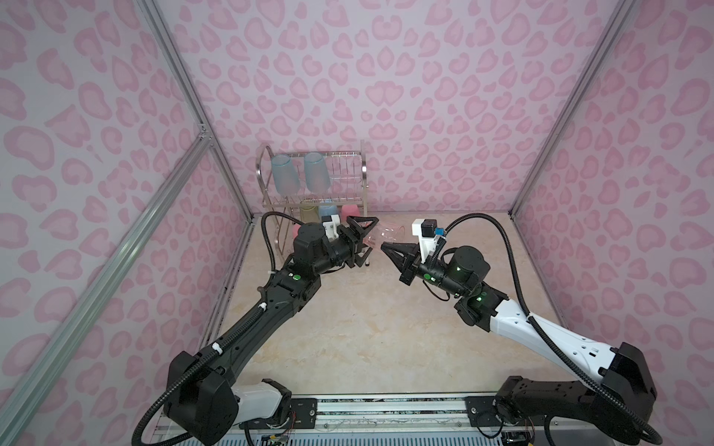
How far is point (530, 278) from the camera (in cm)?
103.6
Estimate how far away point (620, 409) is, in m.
0.376
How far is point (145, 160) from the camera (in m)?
0.709
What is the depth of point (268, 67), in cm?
82.5
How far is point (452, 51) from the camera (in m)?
0.802
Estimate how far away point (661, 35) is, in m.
0.645
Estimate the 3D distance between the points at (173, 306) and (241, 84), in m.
0.697
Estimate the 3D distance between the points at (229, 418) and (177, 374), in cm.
10.9
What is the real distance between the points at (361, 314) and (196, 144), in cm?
76.3
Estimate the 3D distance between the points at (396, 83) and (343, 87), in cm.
16.8
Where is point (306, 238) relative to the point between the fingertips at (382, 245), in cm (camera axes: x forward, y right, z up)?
-10.5, -15.7, 1.7
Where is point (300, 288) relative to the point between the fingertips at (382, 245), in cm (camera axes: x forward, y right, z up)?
-11.4, -16.8, -8.1
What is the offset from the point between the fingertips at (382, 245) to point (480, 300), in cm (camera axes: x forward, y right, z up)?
-9.8, 19.4, -11.0
